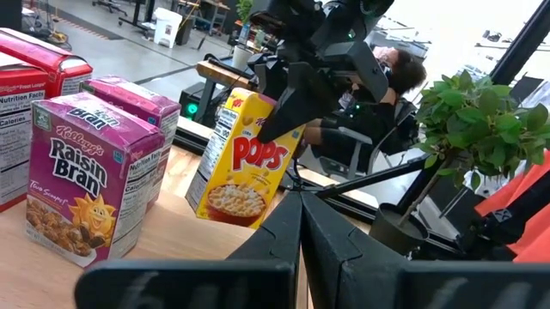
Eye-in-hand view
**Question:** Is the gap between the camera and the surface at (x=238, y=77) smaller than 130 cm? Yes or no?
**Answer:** No

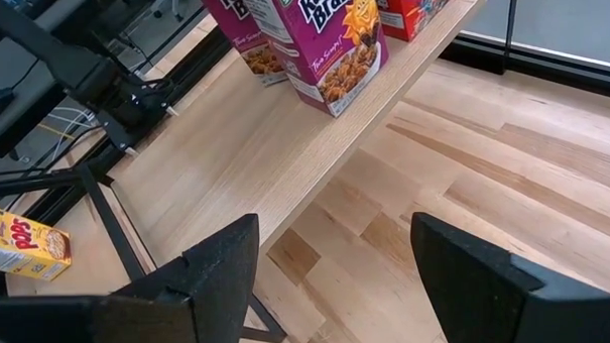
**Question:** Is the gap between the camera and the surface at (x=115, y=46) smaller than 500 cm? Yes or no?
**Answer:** Yes

